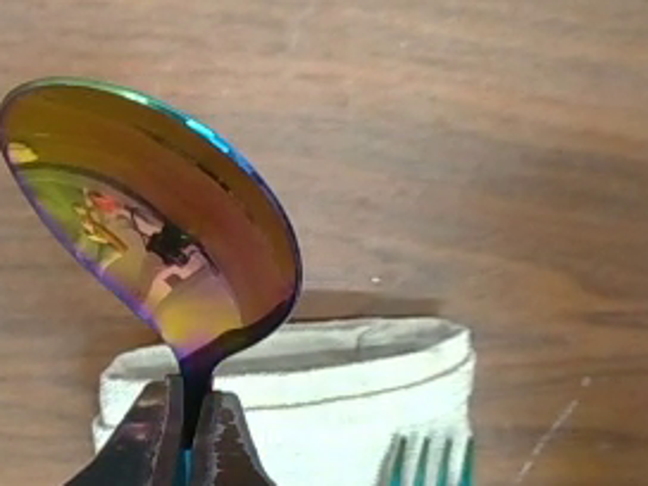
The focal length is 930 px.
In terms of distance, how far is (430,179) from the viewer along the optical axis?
0.236 metres

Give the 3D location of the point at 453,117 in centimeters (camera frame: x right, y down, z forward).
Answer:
(3.2, -3.1, 23.5)

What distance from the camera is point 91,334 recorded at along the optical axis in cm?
22.2

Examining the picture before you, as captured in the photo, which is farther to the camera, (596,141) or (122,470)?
(596,141)

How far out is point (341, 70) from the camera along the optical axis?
0.226 metres

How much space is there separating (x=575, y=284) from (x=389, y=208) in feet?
0.182

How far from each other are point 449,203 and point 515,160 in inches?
0.80

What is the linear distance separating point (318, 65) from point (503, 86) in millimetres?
48

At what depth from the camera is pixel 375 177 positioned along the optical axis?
0.233 m

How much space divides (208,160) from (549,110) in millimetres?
135

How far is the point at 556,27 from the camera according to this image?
0.779 ft

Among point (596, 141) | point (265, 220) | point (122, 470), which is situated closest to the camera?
point (122, 470)

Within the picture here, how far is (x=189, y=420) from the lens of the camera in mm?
127

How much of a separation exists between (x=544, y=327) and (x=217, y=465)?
0.524ft

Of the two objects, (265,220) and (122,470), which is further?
(265,220)

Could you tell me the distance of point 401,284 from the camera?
0.239m

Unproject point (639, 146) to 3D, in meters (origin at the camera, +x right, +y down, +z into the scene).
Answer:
(0.081, -0.025, 0.248)

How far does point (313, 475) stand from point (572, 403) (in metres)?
0.078

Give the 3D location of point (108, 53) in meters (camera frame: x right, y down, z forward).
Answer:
(-0.050, -0.044, 0.213)

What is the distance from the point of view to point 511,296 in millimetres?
246

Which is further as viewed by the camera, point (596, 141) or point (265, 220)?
point (596, 141)

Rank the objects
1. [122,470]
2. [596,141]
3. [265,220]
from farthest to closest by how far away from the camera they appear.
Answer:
[596,141], [265,220], [122,470]

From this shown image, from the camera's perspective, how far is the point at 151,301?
138 mm
